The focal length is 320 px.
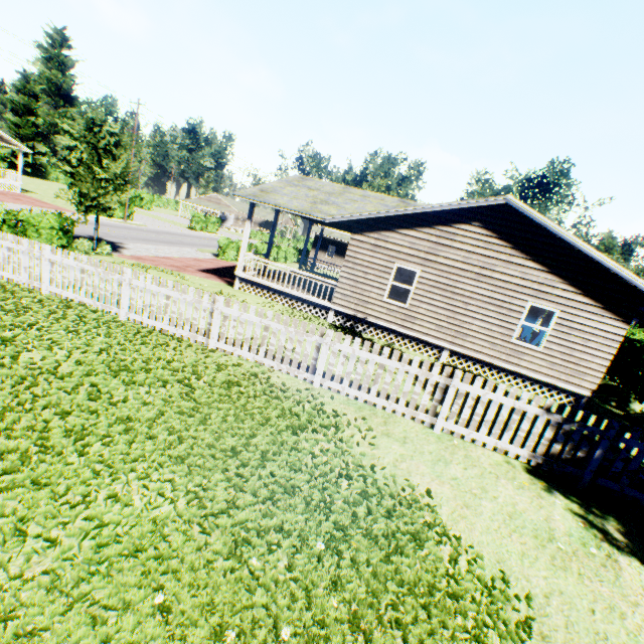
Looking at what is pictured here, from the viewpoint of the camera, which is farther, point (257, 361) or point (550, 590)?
point (257, 361)

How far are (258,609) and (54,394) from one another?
3.81 metres

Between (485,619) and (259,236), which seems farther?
(259,236)

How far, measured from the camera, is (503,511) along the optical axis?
4.36 metres

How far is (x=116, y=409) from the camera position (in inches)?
167

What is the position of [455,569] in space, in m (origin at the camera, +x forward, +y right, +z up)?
(3.22, 1.33, -2.47)

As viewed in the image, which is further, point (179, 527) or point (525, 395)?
point (525, 395)

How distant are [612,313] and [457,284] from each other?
503cm

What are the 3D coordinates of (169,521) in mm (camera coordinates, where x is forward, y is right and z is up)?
(2990, -1416, -1855)

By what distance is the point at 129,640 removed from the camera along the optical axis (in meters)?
2.11

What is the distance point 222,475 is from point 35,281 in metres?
8.21

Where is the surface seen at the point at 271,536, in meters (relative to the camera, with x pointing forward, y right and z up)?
(3.04, -0.48, -2.03)

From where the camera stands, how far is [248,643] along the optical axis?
7.30ft

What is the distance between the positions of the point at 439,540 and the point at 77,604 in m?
3.31

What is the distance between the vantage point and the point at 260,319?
6.60 meters

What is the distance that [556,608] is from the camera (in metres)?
3.20

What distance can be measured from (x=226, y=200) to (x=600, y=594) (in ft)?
249

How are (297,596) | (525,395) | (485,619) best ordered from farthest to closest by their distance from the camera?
(525,395) > (485,619) > (297,596)

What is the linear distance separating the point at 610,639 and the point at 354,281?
38.4 feet

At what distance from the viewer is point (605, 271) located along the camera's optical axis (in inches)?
428

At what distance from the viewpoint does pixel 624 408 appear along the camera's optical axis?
13.6 metres

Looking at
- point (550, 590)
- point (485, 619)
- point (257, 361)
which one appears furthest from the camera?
point (257, 361)

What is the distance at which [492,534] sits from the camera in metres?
3.91
